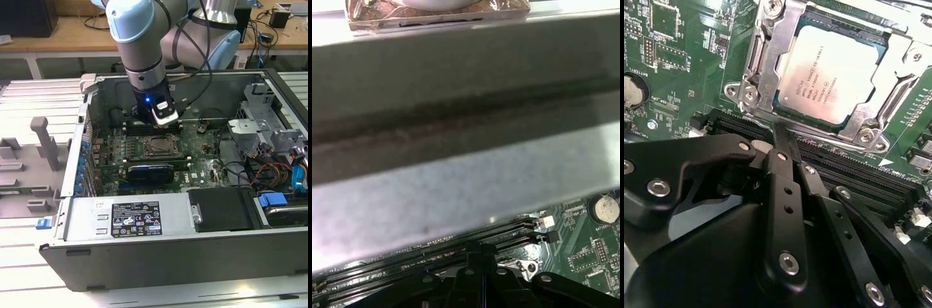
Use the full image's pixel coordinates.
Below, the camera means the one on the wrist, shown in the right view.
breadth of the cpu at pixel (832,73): 4.4 centimeters
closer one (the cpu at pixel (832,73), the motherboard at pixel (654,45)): The cpu
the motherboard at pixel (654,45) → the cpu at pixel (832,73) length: 10.4 centimeters
